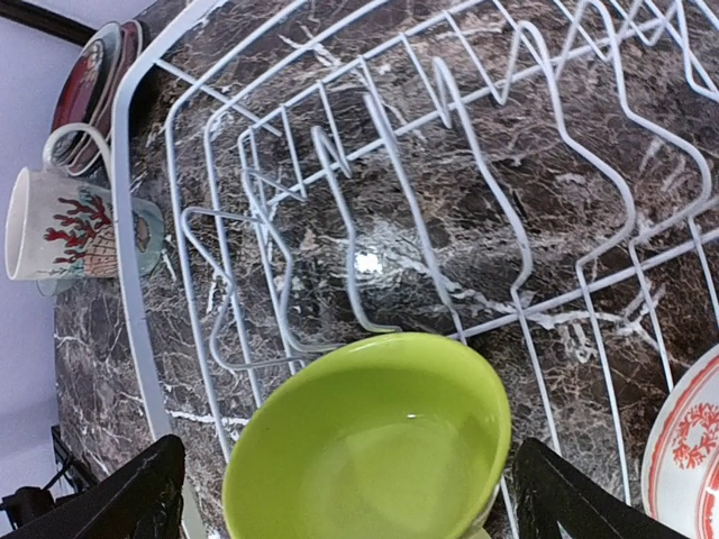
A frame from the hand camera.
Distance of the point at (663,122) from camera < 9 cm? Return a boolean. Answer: false
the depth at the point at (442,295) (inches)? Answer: around 8.0 in
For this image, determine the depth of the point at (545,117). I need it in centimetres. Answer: around 17.9 cm
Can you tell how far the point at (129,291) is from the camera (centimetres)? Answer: around 16.4 cm
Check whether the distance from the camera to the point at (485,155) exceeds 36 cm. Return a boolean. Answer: false
